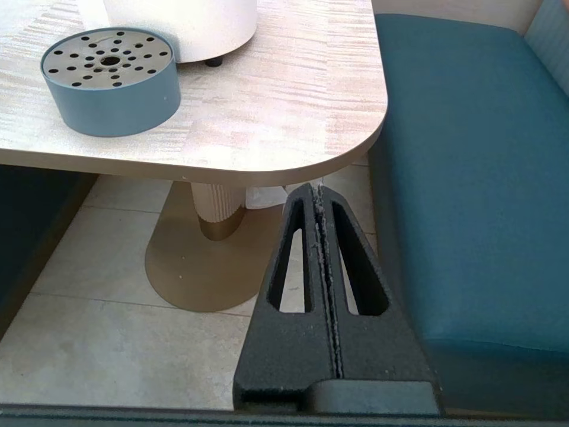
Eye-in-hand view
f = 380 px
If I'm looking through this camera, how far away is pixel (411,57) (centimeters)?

108.3cm

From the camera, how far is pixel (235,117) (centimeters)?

37.4cm

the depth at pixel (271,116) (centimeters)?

37.2cm

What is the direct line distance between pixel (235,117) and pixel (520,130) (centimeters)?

75.5cm

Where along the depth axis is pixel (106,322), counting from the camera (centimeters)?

99.7cm

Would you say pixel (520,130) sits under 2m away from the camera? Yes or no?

Yes

